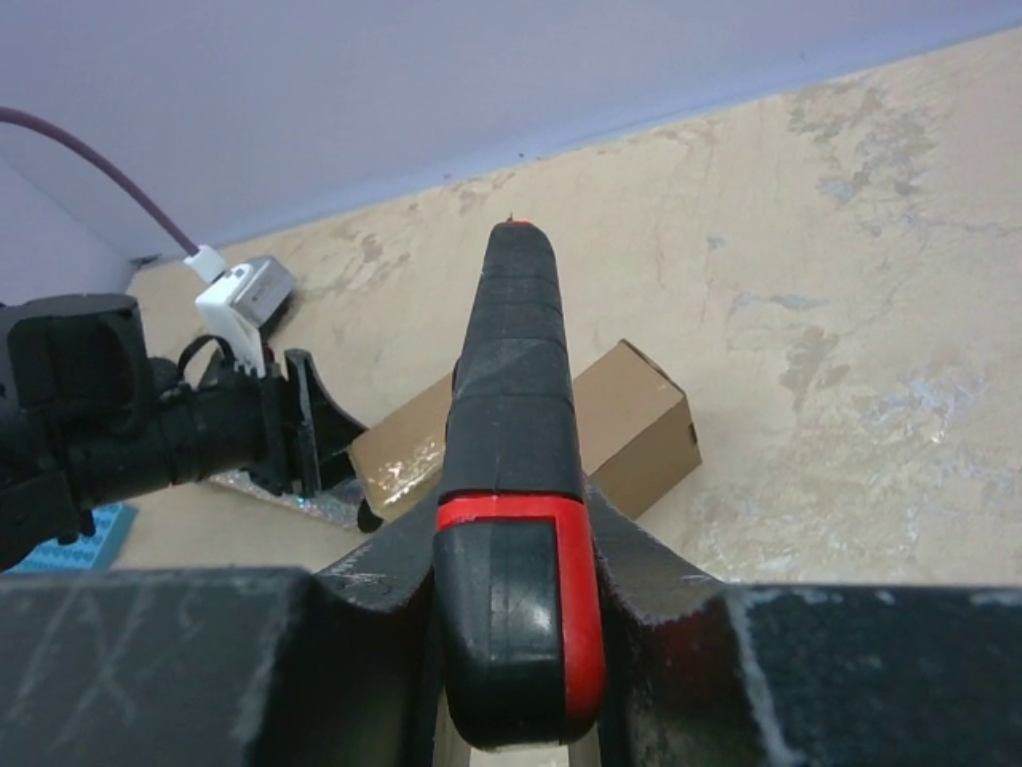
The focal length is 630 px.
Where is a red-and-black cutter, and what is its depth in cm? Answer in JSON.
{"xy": [513, 544], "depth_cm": 8.0}
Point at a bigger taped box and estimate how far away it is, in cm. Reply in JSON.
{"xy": [636, 432], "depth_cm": 36.8}
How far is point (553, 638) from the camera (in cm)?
7.2
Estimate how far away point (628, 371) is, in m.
0.390
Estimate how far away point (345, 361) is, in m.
0.632
